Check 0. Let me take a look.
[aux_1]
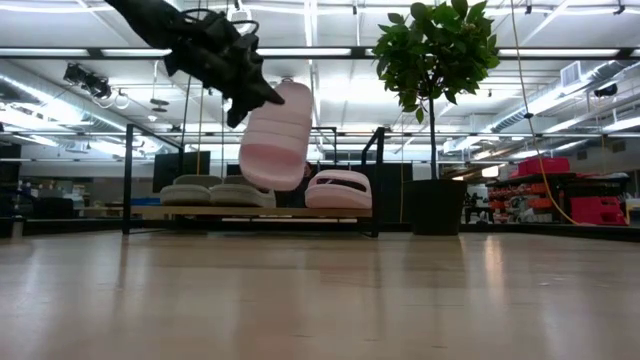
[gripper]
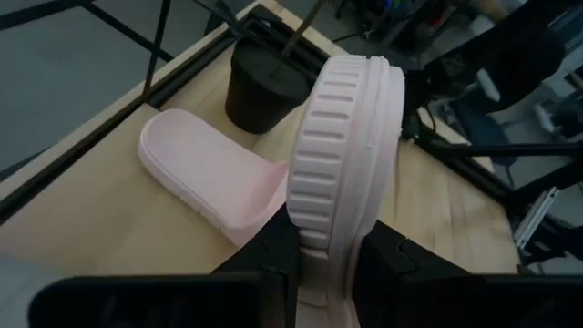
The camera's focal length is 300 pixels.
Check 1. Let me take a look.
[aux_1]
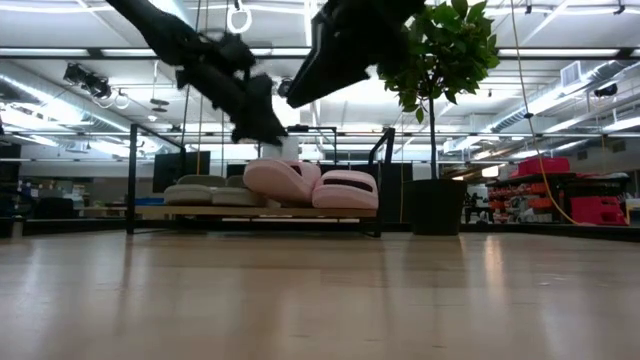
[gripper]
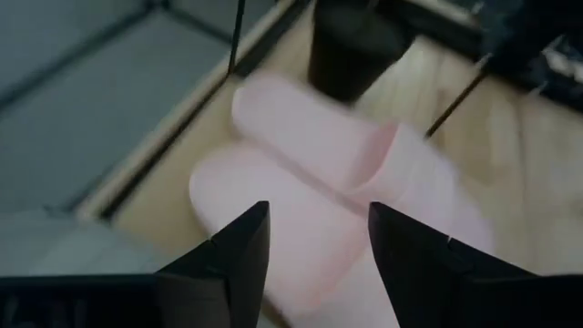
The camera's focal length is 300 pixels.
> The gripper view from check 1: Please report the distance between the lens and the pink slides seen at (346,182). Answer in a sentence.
It's roughly 222 mm from the lens.
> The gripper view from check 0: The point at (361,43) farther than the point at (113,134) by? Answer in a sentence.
The point at (361,43) sits 2991 mm further back.
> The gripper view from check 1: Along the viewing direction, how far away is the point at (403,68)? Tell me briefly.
470 mm from the camera.
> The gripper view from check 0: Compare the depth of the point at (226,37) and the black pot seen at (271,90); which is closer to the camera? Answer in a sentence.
The black pot seen at (271,90) is nearer the lens.
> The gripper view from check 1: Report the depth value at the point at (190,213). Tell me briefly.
About 219 mm.
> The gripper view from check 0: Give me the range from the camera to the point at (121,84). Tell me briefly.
1488 mm.
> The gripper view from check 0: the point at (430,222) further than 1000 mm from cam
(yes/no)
no
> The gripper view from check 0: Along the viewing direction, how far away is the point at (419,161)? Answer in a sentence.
The depth is 650 mm.
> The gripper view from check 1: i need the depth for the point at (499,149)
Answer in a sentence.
That's 423 mm.
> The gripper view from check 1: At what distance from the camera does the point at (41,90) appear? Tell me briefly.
1263 mm from the camera.
